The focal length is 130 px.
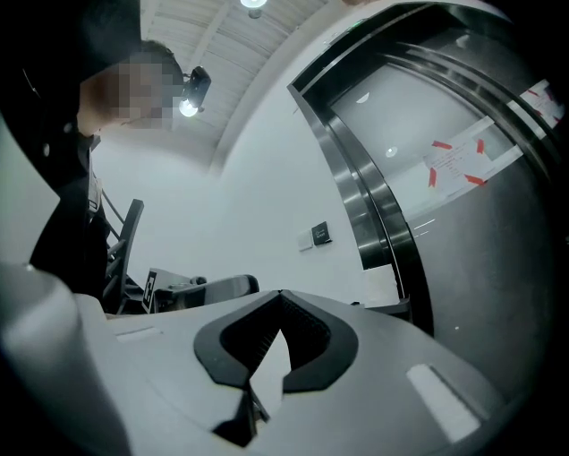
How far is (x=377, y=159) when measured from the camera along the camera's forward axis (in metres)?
0.612

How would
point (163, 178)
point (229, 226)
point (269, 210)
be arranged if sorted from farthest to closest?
point (163, 178), point (229, 226), point (269, 210)

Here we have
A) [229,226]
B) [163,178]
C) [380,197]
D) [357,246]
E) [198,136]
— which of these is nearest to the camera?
[357,246]

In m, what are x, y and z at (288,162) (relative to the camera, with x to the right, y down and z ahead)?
(0.031, -0.498, 0.965)

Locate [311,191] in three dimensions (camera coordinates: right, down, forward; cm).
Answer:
(14.9, -20.0, 71.3)

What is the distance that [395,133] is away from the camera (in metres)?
0.526

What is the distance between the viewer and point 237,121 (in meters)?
3.225

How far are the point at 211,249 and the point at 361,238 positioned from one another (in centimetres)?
271.2

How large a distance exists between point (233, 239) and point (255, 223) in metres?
0.547

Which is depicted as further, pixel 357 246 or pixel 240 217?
pixel 240 217

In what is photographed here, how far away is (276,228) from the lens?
0.895 metres

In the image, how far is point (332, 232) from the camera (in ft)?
1.853

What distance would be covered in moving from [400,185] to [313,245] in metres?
0.510

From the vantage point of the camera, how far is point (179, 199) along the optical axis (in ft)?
9.882

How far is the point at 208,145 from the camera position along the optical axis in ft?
13.273

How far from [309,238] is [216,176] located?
4.287 m

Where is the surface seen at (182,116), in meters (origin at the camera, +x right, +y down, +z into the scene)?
(-3.326, -3.598, 2.963)

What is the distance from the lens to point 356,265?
454mm

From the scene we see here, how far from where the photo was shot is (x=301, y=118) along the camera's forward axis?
3.140 feet

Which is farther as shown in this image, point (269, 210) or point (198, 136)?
point (198, 136)

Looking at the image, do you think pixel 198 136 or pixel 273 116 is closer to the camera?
pixel 273 116

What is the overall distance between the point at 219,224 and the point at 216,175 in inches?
96.83

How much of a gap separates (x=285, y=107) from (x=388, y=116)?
4.047ft
